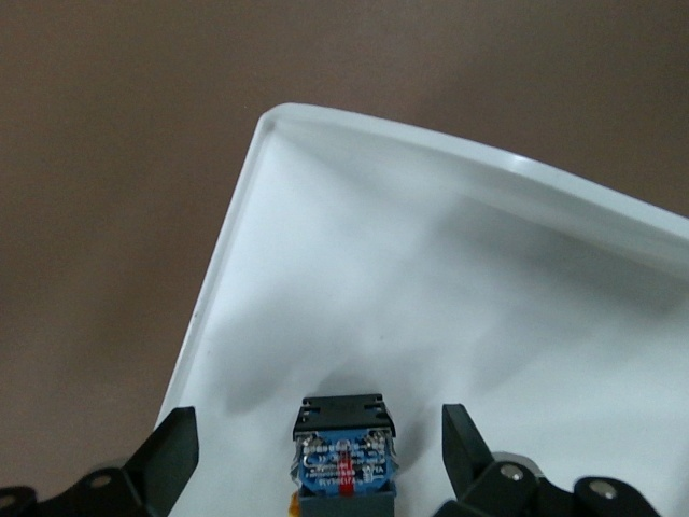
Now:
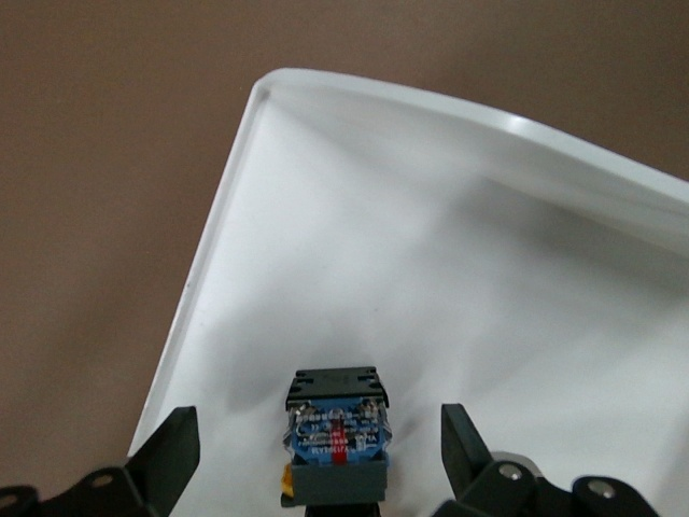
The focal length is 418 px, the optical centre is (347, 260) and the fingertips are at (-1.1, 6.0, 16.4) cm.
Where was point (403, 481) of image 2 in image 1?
[410, 508]
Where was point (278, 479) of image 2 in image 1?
[285, 506]
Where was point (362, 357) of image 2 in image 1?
[367, 383]
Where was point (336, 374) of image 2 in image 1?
[342, 402]
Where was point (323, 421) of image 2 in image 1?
[330, 452]
